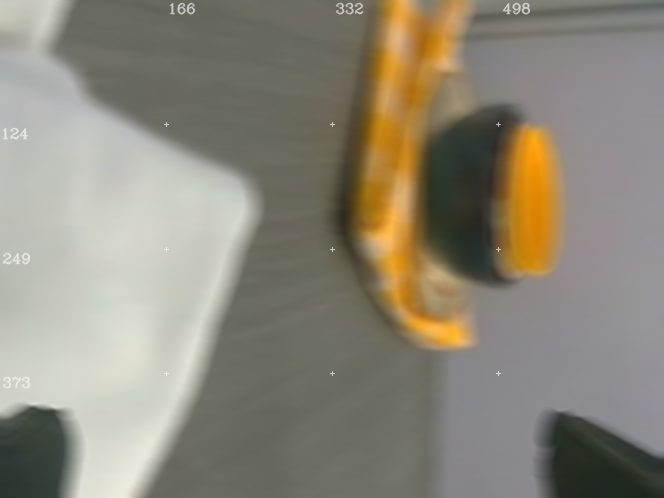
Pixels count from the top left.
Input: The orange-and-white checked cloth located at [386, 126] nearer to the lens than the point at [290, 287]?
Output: no
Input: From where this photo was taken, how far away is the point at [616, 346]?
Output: ~0.766 m
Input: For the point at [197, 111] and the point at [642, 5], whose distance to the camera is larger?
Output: the point at [642, 5]
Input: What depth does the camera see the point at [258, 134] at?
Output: ~0.430 m
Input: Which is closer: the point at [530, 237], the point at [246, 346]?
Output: the point at [246, 346]
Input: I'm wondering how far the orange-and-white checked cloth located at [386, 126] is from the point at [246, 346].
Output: ~0.203 m
